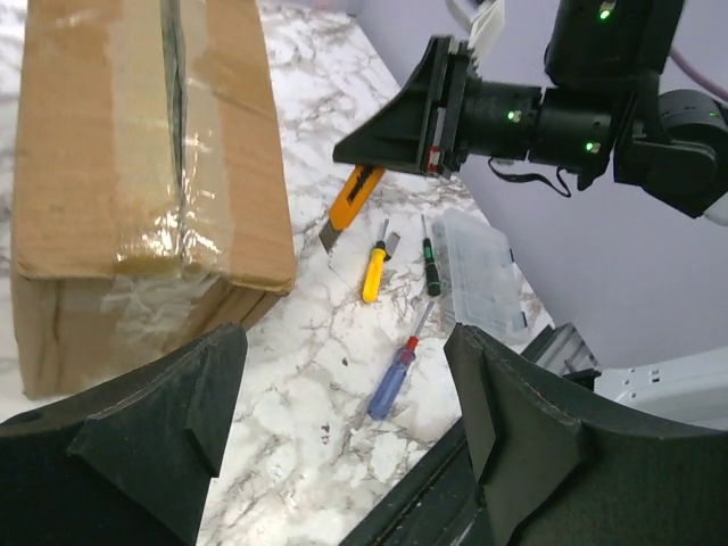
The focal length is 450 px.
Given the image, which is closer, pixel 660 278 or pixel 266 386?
pixel 266 386

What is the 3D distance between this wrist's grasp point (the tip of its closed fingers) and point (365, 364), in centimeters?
38.4

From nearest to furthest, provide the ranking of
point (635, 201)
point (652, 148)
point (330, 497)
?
point (652, 148), point (330, 497), point (635, 201)

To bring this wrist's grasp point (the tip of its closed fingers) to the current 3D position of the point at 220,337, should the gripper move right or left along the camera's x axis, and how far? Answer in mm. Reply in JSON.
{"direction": "left", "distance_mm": 35}

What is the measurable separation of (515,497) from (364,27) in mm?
989

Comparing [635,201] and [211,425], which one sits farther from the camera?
[635,201]

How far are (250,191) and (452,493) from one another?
0.43 m

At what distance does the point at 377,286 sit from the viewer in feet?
1.86

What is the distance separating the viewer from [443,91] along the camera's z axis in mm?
331

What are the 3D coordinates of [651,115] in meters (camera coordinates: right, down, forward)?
(0.184, -0.106, 0.286)

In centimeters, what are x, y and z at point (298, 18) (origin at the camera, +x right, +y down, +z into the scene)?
(-12.1, -45.2, 76.9)

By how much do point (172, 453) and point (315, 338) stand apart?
1.332ft

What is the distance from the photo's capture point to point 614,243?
73.5 cm

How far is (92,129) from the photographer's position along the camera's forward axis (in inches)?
8.59

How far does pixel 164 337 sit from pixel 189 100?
15.5 cm

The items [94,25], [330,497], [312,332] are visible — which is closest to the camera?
[94,25]

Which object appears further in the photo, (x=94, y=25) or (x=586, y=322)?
(x=586, y=322)

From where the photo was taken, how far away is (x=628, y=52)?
273 mm

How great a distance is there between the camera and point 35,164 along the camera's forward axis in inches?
7.74

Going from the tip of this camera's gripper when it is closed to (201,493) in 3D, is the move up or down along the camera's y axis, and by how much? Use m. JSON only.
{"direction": "down", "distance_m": 0.036}

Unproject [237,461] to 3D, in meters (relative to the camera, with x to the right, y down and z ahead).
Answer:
(-0.117, 0.163, 0.395)

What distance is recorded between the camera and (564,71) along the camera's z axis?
28.4cm

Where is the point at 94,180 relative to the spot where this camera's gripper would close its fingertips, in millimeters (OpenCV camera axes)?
(-122, -65, 60)

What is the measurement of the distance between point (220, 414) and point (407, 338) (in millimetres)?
467

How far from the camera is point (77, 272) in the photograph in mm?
203

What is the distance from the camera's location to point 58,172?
201 millimetres

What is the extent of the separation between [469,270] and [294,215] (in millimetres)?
271
